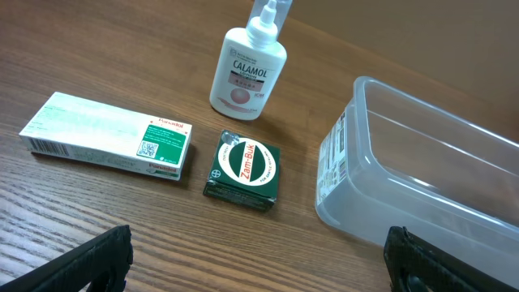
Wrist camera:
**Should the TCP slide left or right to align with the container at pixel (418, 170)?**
right

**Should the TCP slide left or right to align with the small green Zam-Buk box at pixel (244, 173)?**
left

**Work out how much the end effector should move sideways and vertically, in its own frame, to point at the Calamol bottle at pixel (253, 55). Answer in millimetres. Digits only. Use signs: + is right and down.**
(-6, -41)

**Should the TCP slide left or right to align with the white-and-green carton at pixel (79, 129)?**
left

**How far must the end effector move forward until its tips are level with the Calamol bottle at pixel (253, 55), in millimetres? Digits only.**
185

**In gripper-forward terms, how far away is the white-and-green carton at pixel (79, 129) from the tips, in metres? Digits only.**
0.121

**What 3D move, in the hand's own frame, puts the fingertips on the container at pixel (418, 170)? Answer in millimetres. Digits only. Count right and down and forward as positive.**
(203, 102, 215)

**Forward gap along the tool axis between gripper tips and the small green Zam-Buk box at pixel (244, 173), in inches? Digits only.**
5.0

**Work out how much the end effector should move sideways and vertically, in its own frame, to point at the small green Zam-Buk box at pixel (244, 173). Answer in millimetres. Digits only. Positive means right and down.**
(-13, 52)

